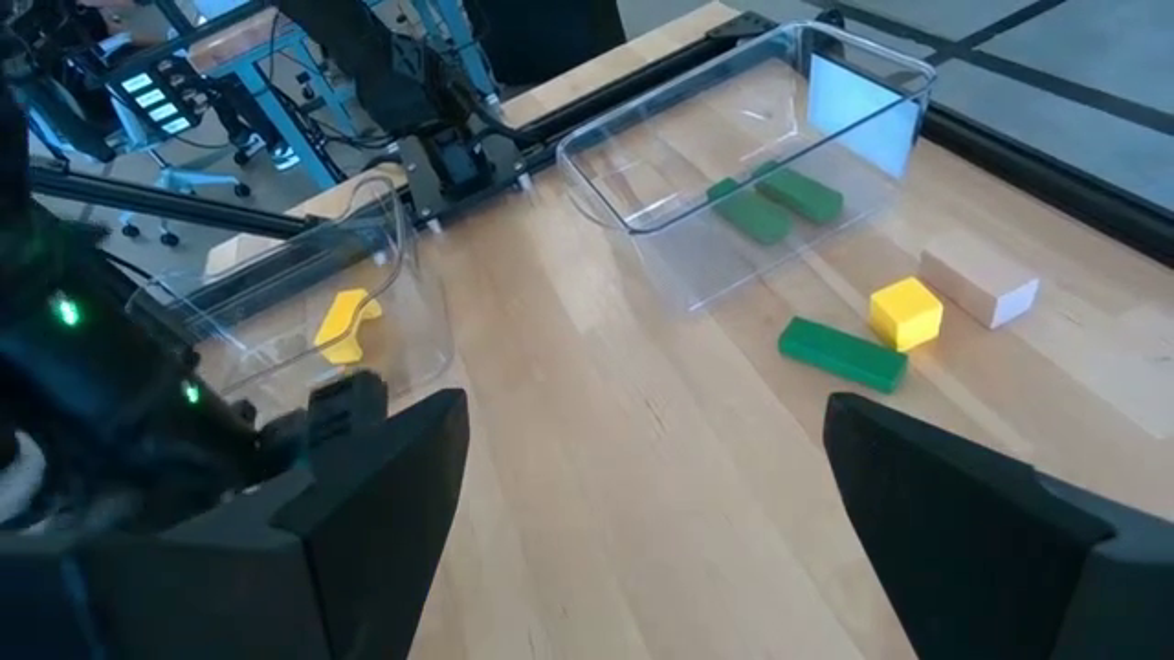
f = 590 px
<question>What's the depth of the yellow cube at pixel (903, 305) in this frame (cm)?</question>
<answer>36.1 centimeters</answer>
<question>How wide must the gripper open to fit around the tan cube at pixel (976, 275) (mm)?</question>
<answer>43 millimeters</answer>
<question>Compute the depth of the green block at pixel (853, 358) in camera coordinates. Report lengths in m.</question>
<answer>0.363 meters</answer>
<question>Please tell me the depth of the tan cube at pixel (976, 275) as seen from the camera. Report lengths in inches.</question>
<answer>14.2 inches</answer>
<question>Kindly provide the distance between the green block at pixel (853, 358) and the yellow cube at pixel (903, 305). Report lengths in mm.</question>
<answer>44 millimeters</answer>
